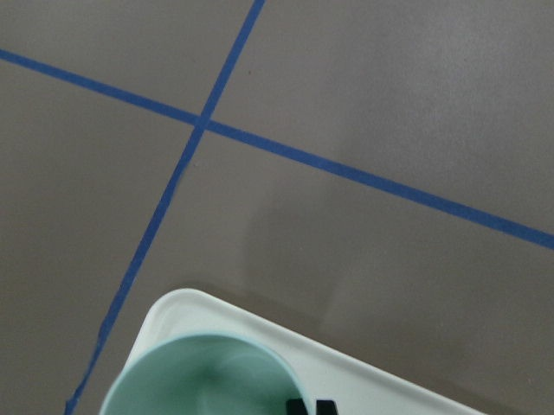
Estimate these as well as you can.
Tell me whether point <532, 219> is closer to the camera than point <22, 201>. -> yes
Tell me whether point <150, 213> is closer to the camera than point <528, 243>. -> no
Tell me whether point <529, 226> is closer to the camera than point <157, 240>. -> yes
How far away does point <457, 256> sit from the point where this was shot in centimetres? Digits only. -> 29.3
